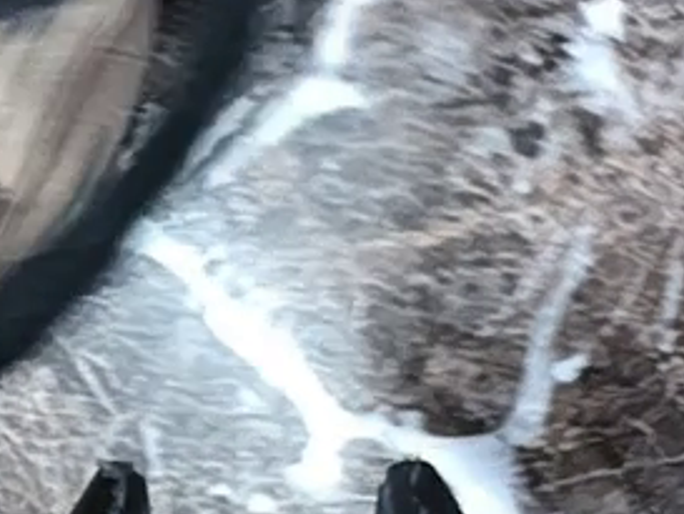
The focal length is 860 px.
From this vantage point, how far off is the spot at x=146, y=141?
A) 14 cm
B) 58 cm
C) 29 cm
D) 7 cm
A
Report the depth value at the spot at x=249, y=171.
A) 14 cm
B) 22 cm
A
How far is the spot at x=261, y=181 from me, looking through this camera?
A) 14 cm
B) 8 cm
A
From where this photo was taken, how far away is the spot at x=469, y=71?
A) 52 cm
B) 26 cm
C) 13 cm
C
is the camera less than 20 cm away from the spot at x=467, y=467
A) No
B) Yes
B
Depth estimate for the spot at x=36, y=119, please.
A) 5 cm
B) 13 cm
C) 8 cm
B
